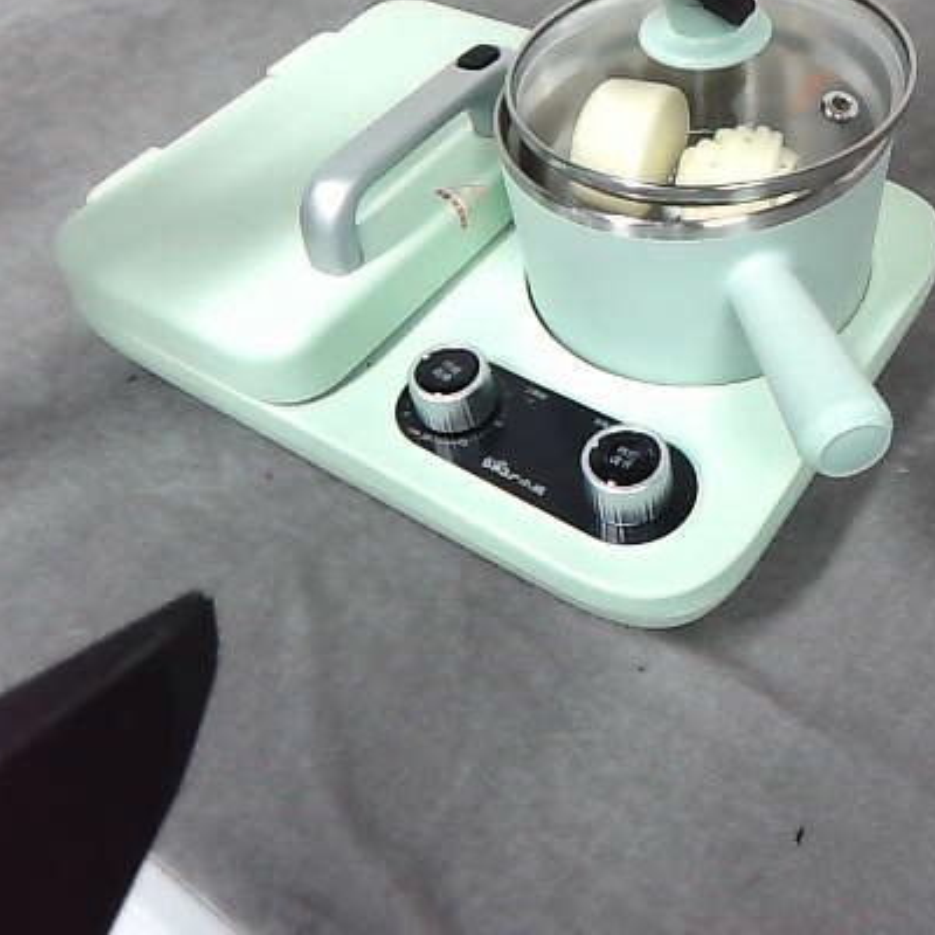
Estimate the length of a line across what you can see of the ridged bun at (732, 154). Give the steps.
True span ≈ 4.4 cm
Opposite edges: (681, 159), (791, 150)
Span in the image = √((791 − 681)² + (159 − 150)²) = 110 px
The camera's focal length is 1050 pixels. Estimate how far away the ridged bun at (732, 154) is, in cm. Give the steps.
Depth = focal length × true span / span in the image = 1050 × 4.4 / 110 = 42.0 cm
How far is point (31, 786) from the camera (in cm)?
8.9
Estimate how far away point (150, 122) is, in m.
0.706
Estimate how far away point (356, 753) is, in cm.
39.4
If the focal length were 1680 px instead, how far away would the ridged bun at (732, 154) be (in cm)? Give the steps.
Depth = focal length × true span / span in the image = 1680 × 4.4 / 110 = 67.2 cm
